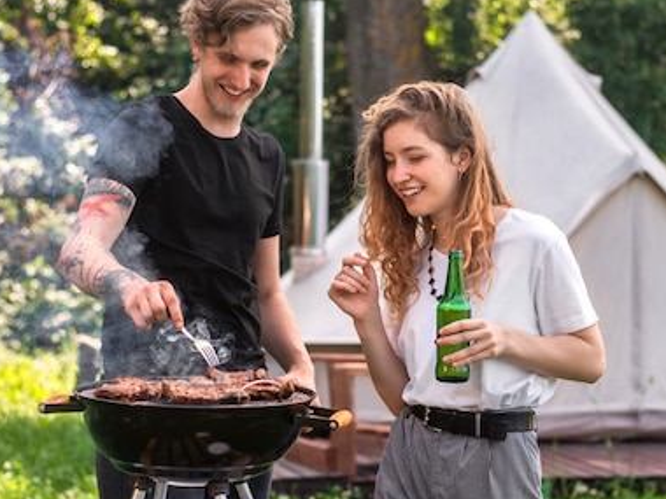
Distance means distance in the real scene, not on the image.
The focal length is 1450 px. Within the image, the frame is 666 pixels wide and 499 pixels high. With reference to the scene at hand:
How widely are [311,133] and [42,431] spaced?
2.04m

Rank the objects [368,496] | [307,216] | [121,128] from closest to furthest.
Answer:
[121,128] < [368,496] < [307,216]

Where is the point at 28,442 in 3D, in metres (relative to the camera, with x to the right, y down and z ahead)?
(-1.45, 0.92, 6.91)

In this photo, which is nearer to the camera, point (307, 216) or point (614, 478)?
point (614, 478)

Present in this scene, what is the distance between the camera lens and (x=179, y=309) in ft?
8.71

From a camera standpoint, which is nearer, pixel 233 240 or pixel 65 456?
pixel 233 240

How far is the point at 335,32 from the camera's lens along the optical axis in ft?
44.3

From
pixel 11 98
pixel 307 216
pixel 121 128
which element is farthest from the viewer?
pixel 11 98

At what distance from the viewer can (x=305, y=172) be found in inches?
294

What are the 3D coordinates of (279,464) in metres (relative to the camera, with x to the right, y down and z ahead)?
(-0.25, 1.00, 6.75)

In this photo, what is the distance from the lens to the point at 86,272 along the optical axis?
282 centimetres

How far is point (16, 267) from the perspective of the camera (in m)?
10.6

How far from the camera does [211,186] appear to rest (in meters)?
2.95

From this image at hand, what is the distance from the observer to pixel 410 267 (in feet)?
10.0

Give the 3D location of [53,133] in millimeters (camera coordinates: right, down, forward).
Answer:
(-1952, -808, 10072)

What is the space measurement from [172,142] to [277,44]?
0.29m

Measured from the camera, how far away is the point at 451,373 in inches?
112

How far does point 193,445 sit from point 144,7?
41.1ft

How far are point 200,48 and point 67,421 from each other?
4.82 metres

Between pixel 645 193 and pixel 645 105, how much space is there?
4271 millimetres

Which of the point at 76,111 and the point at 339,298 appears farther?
the point at 76,111

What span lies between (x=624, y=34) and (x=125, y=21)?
5.20 meters

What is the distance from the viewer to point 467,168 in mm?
2989
